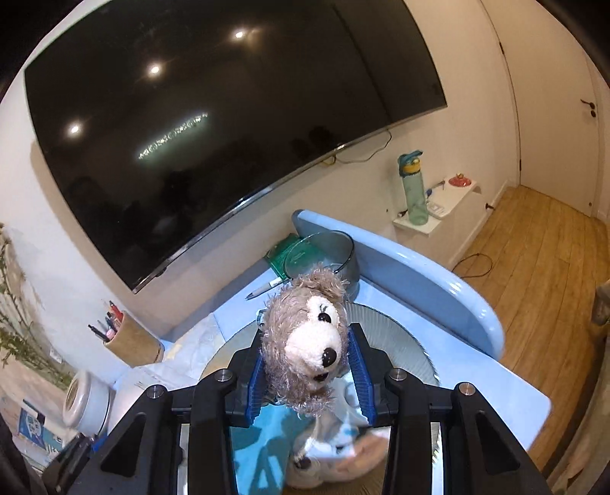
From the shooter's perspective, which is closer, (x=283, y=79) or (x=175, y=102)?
(x=175, y=102)

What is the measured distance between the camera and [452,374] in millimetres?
215

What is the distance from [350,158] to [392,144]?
6.75 inches

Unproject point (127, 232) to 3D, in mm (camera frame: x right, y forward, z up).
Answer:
(-292, 300, 56)

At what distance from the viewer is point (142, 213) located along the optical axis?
0.306m

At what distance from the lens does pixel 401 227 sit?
709mm

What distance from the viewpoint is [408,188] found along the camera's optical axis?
2.053ft

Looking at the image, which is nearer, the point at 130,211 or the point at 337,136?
the point at 130,211

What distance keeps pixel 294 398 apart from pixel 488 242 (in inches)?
61.64

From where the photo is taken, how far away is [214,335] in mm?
409

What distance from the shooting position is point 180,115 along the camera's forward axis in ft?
0.920

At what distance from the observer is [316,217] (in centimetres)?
42.8

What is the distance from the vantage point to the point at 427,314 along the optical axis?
0.282 metres

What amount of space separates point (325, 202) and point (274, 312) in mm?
491

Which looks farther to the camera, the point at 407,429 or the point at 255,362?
the point at 255,362

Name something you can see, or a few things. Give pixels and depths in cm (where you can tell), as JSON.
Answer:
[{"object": "grey cup", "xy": [328, 255], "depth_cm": 42.0}, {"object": "grey-and-cream plush toy", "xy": [305, 343], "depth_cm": 9.1}, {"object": "blue table", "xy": [515, 400]}, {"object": "pen holder", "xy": [132, 343], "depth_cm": 35.8}]

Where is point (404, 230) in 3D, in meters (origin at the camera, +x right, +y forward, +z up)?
(0.339, 0.763, 0.125)

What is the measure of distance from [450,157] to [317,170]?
67.0cm
